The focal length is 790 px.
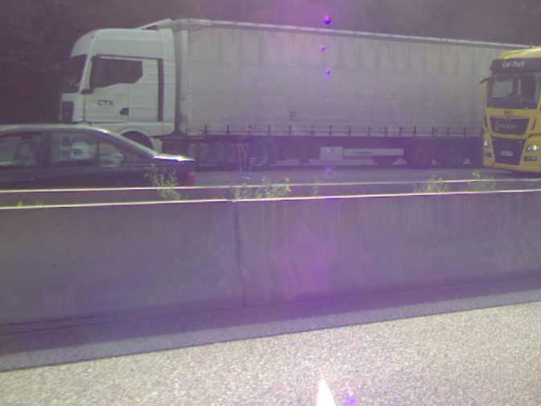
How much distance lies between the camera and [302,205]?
6.86 m

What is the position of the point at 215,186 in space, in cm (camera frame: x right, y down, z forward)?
(-53, -17, 792)

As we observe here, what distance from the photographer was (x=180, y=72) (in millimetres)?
21318

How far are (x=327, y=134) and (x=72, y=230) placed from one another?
18.1 m

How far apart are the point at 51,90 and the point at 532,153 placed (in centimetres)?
2240

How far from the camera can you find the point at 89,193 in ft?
24.2

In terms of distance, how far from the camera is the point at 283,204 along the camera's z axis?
6.79 m

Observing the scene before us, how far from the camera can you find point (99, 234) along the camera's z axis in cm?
611

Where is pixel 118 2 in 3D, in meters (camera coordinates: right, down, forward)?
(-6.90, -8.80, 36.11)

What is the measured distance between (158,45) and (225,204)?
602 inches

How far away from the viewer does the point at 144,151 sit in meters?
9.81

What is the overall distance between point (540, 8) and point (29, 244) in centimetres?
4910

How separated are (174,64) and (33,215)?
15802 mm

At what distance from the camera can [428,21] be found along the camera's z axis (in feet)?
135

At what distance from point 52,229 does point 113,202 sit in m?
0.48

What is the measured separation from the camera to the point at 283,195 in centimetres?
683

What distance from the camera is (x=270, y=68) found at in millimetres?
22435

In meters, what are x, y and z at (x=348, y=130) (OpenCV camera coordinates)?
(2.39, -2.13, 23.84)
